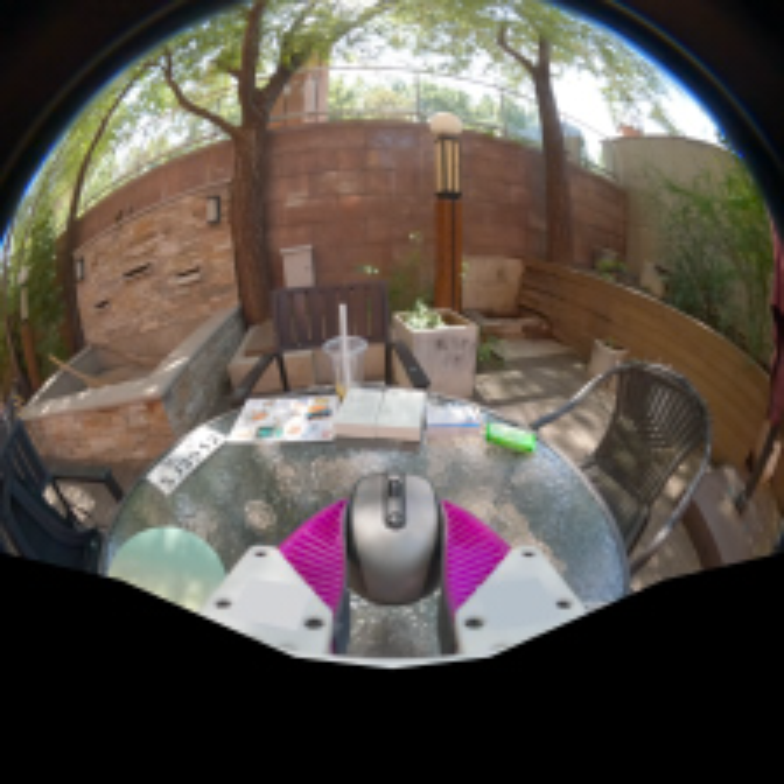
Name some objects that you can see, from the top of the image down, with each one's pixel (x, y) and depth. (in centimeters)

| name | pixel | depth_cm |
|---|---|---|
| lamp post | [442, 271] | 215.8 |
| dark wooden chair | [306, 316] | 119.9 |
| white square planter | [446, 355] | 184.4 |
| white square planter | [603, 358] | 209.4 |
| clear plastic cup | [351, 372] | 62.8 |
| white book | [400, 414] | 54.1 |
| white book | [355, 418] | 53.5 |
| green plastic object | [516, 439] | 48.6 |
| white paper strip | [204, 442] | 50.2 |

